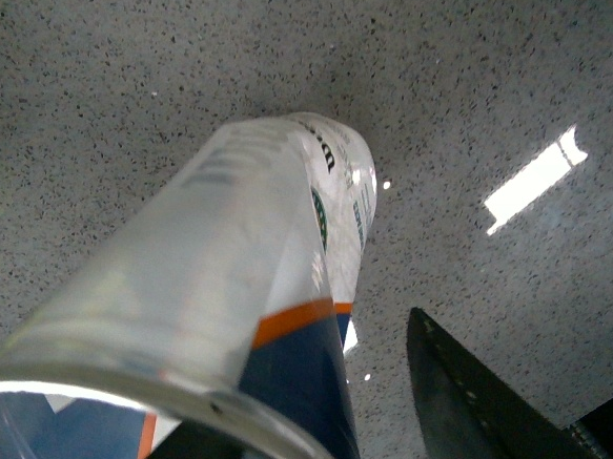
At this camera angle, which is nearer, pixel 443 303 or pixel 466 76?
pixel 466 76

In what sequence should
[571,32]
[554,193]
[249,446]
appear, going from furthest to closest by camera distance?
[554,193] → [571,32] → [249,446]

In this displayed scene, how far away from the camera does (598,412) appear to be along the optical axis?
0.31 meters

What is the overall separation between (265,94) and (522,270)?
0.20m

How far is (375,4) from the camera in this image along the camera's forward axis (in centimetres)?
22.6

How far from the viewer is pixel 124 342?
6.3 cm

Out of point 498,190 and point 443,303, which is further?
point 443,303

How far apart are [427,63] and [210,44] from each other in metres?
0.12

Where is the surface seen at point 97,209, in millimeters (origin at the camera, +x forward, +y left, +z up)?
(261, 131, 13)

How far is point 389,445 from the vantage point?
0.32 metres

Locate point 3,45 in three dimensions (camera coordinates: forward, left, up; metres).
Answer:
(0.233, 0.170, 0.103)

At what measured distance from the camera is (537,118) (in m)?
0.24

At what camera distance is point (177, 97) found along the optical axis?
24.1cm

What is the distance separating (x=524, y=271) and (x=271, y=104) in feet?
0.64

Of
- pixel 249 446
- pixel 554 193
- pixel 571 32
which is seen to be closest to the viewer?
pixel 249 446

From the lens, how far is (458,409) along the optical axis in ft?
0.24

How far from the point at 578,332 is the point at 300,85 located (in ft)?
0.82

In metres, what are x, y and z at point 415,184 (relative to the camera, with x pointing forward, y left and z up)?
(0.257, -0.067, 0.028)

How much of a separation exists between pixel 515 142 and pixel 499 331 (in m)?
0.13

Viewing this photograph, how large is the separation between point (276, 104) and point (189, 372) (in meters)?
0.20

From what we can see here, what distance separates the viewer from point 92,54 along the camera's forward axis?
23.4 cm

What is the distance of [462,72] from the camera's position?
23.7 centimetres

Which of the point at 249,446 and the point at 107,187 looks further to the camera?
the point at 107,187
